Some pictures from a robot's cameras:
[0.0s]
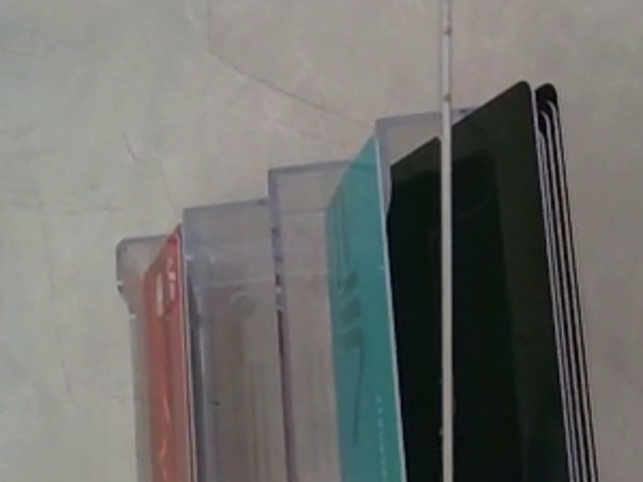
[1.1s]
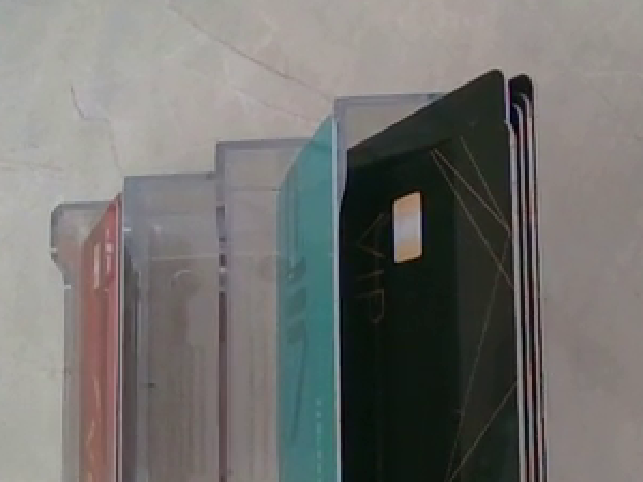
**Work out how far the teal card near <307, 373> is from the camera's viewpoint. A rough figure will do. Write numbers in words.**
One hundred fifty-one millimetres.

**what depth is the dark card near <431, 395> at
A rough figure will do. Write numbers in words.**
One hundred twenty-nine millimetres.

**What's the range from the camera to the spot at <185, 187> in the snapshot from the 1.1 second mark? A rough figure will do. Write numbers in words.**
Two hundred forty-five millimetres.

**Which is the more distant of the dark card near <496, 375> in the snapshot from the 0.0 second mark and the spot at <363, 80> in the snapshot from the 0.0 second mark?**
The spot at <363, 80> in the snapshot from the 0.0 second mark.

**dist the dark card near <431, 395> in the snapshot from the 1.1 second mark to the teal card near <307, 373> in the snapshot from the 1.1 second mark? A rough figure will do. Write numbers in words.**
Twenty-nine millimetres.

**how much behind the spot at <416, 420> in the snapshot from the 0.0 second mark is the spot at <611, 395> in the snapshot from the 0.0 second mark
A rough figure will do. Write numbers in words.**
Eighty-five millimetres.

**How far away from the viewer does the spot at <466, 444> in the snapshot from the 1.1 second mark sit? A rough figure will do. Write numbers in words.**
One hundred twenty millimetres.

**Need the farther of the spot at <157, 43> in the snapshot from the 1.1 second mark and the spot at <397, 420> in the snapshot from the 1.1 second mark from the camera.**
The spot at <157, 43> in the snapshot from the 1.1 second mark.

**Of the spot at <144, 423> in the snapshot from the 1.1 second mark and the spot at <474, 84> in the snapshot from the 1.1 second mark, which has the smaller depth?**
The spot at <474, 84> in the snapshot from the 1.1 second mark.

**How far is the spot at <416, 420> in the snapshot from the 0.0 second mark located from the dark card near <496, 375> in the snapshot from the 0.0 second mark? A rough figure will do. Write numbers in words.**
Nineteen millimetres.

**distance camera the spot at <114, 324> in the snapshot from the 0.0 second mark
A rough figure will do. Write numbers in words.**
Two hundred fifty-seven millimetres.

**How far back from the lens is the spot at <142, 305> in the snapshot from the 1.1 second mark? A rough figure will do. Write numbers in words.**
Two hundred thirty-nine millimetres.

